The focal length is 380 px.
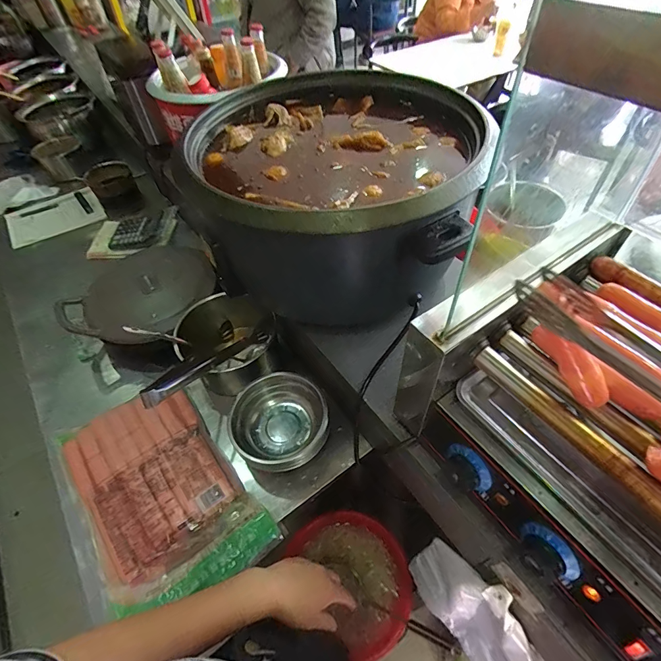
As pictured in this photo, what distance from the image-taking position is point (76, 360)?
785 mm

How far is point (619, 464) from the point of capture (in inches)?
12.79

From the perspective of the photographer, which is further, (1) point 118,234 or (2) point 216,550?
(1) point 118,234

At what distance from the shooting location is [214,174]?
1.863 ft

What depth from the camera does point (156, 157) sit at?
0.99 meters

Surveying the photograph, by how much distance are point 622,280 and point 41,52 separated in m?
1.98

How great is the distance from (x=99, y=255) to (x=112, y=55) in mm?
561

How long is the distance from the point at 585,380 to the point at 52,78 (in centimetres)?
198.1

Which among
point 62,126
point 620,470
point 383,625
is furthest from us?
point 62,126

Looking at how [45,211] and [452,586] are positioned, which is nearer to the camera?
[452,586]

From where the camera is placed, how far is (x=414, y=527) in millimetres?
1029

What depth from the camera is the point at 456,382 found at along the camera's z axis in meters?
0.45

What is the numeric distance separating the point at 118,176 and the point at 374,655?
142.2cm

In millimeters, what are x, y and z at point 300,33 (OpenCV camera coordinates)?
(-114, -1127, 1456)

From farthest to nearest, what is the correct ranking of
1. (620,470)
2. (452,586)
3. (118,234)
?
1. (118,234)
2. (452,586)
3. (620,470)

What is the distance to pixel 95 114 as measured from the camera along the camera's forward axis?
120.5 cm

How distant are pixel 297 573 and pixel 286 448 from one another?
0.21 m

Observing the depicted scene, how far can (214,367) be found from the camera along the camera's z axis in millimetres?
654

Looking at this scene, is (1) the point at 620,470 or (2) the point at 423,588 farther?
(2) the point at 423,588

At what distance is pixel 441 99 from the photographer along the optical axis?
0.64 metres

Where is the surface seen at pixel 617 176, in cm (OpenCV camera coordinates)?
(45.6, -24.5, 61.0)

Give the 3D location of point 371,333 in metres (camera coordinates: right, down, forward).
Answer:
(0.070, 0.005, 0.650)

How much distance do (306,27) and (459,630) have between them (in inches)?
73.07
